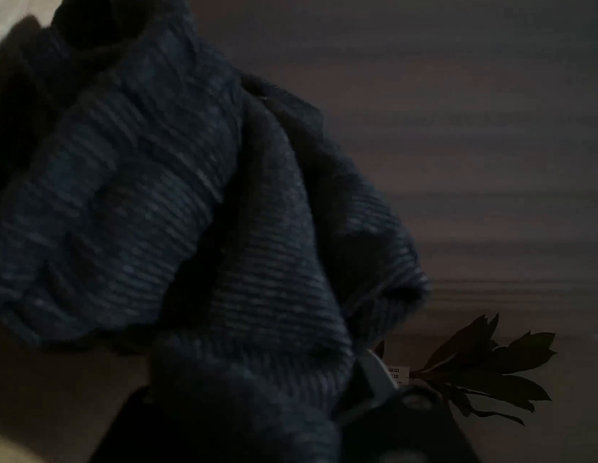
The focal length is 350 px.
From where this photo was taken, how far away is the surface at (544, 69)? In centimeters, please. About 68.3 centimeters.
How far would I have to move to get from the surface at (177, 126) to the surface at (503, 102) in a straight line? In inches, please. Just about 34.4 inches.
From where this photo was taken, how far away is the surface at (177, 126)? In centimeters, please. I'd estimate 7.3 centimeters.
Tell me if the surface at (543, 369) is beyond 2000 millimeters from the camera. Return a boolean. False
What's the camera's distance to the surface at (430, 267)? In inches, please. The surface at (430, 267) sits about 44.9 inches away.
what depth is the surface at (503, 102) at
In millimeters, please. Roughly 746 millimeters from the viewpoint.
